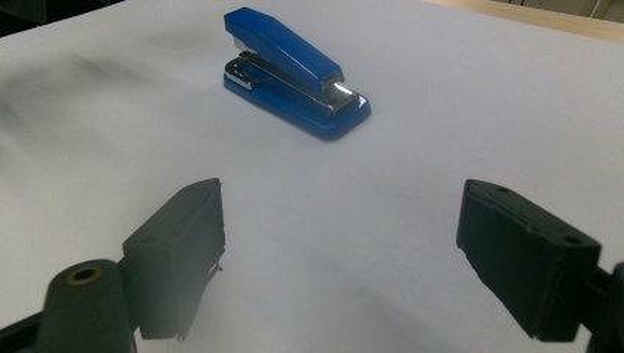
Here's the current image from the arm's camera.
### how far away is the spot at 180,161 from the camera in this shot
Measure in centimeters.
22.1

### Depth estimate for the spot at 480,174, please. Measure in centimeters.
19.0

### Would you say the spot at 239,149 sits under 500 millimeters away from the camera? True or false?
True.

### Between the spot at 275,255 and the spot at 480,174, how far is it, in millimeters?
128

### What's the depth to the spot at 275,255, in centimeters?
16.5

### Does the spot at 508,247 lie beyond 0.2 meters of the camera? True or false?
False.

